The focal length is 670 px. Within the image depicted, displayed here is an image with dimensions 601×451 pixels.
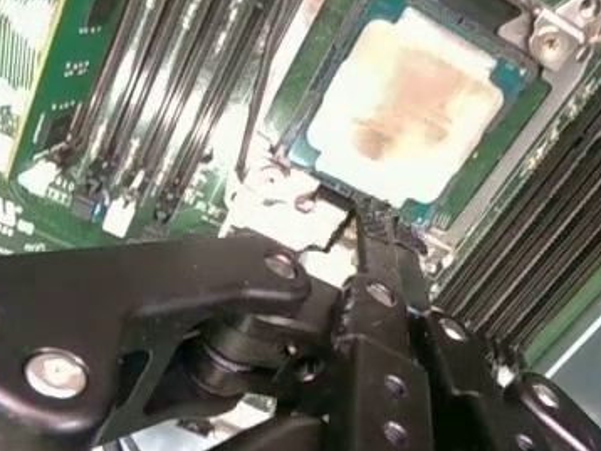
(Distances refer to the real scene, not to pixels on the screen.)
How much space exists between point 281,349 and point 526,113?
115mm

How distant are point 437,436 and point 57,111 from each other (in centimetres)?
12.5

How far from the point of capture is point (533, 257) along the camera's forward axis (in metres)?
0.207

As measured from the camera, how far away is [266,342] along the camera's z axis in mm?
108

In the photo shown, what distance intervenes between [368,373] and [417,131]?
0.107 meters

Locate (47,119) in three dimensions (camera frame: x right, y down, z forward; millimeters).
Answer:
(-62, -26, 170)

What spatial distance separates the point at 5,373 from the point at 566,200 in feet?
0.559

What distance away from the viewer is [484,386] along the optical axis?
0.357 ft

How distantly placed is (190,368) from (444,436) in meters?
0.042

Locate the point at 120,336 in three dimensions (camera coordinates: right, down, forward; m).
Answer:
(-0.022, 0.013, 0.080)

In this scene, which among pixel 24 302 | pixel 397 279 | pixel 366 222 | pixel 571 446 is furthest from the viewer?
pixel 366 222

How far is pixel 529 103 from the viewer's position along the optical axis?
0.613 feet

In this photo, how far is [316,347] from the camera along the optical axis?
0.361 feet

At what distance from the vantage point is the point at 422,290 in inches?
5.50

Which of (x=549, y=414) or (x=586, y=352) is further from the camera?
(x=586, y=352)

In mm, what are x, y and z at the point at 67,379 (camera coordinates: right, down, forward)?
(-24, 16, 69)

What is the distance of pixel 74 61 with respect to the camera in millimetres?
166

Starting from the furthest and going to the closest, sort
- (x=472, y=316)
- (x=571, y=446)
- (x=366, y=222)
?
(x=472, y=316), (x=366, y=222), (x=571, y=446)

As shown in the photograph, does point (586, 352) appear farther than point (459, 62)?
Yes

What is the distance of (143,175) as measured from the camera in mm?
199

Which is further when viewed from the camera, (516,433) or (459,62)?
(459,62)

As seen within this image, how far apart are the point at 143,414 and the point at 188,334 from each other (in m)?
0.015

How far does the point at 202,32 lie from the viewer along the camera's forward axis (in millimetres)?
182
